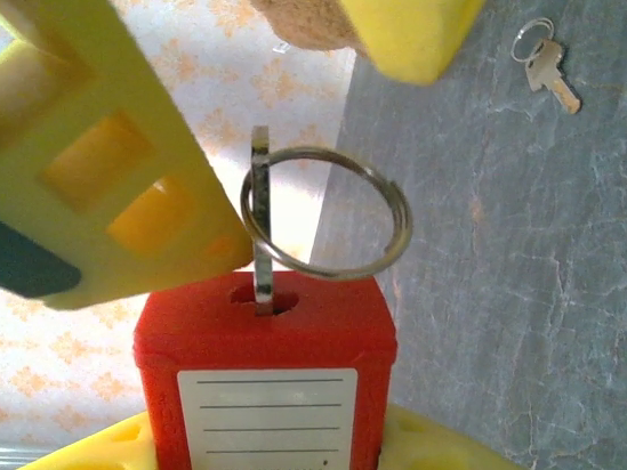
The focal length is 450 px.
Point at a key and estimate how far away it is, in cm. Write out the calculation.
Position in the image: (543, 66)
Opposite edges: (530, 86), (562, 75)
Apparent size = sqrt((562 - 530)^2 + (86 - 75)^2) = 34 px
True size: about 1.8 cm
Distance = focal length * true size / apparent size = 450 * 1.8 / 34 = 23.8 cm
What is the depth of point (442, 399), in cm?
29.4
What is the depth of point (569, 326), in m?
0.20
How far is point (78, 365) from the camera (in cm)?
71.0
